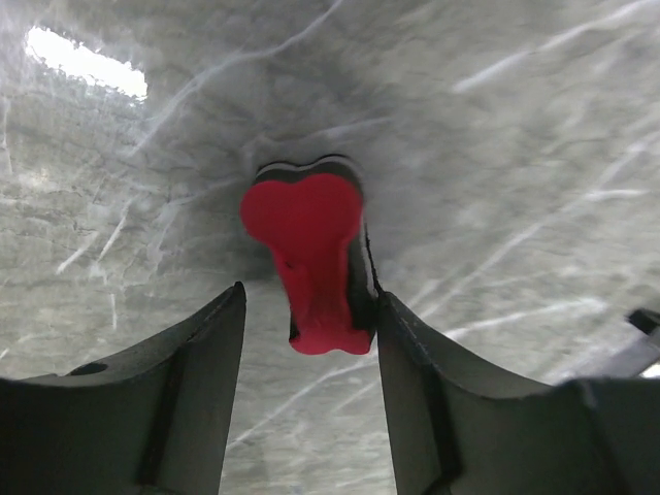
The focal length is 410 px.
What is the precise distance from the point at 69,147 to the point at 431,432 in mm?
123

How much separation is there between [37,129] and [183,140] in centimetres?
3.9

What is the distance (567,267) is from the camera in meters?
0.195

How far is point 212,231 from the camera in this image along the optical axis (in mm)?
145

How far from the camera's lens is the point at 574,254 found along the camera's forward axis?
19.0 cm

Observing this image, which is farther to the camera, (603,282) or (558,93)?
(603,282)

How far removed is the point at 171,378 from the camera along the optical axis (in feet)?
0.258

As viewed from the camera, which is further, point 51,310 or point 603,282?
point 603,282

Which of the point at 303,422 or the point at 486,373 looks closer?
the point at 486,373

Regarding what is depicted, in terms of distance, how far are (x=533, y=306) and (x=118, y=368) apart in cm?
19.9

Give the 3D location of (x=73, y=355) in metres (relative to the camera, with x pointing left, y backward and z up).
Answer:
(0.108, -0.170, -0.045)

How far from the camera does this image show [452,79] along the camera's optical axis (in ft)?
0.415

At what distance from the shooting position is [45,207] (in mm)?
128

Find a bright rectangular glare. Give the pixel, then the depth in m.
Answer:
(88,64), 0.106 m

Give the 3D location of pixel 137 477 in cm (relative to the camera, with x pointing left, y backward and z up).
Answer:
(3.3, -7.0, -4.0)

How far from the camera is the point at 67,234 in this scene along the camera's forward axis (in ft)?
0.442

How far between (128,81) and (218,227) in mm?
53

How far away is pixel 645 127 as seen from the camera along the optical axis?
5.97 inches
